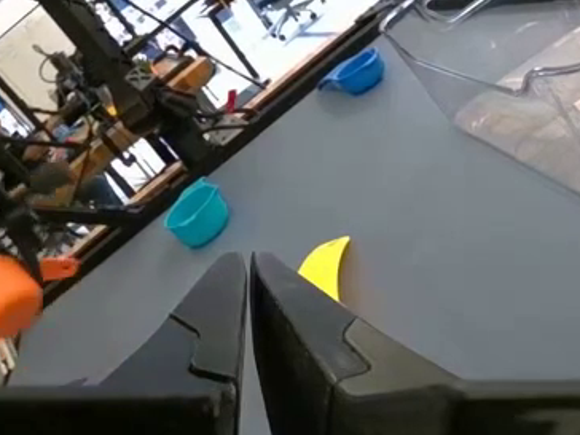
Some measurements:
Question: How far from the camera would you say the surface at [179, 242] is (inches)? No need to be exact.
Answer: 24 inches

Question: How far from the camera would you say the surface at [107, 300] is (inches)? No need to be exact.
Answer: 23 inches

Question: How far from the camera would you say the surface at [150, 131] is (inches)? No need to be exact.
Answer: 27 inches

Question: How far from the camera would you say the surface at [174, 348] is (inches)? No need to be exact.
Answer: 3 inches

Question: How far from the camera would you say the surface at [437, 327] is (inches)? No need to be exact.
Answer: 12 inches

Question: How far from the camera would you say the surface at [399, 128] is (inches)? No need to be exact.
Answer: 20 inches

